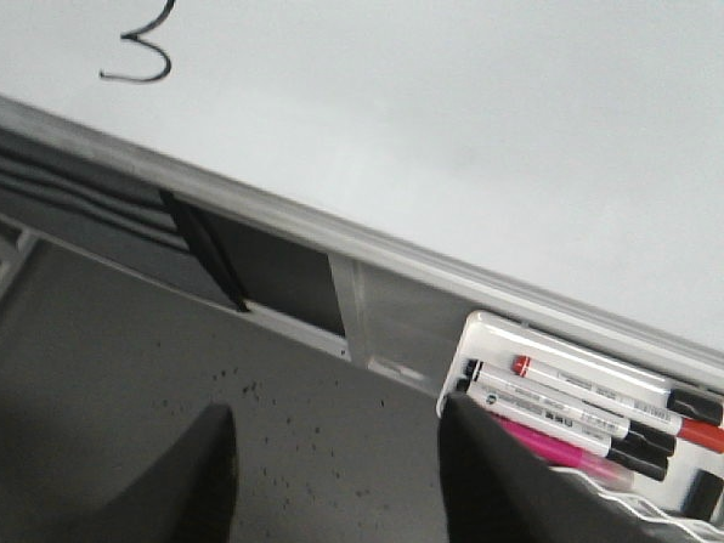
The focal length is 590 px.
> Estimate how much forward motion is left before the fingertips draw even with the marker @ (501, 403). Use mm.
Close to 261 mm.
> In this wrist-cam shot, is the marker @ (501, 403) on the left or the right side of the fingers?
Right!
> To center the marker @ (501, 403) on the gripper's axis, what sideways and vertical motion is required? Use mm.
The gripper should go 116 mm to the right and 158 mm down.
